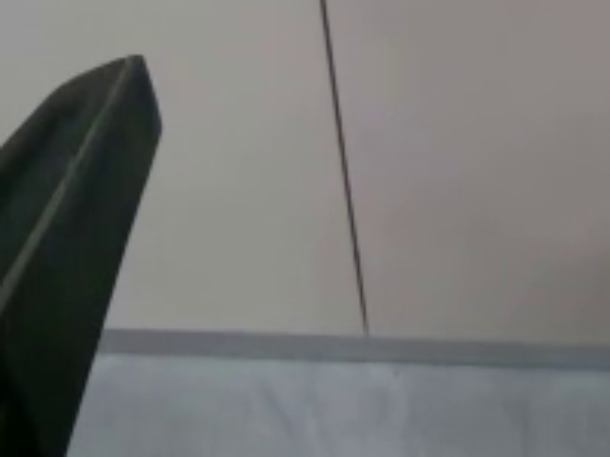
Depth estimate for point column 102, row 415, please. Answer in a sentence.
The camera sees point column 102, row 415 at a depth of 75.7 cm.
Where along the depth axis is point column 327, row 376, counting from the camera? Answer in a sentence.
Looking through the camera, point column 327, row 376 is about 74.6 cm away.
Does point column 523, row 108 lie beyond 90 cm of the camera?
no
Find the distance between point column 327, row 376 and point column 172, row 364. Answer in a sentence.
The vector from point column 327, row 376 to point column 172, row 364 has a length of 11.8 cm.
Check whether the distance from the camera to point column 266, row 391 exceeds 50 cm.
yes
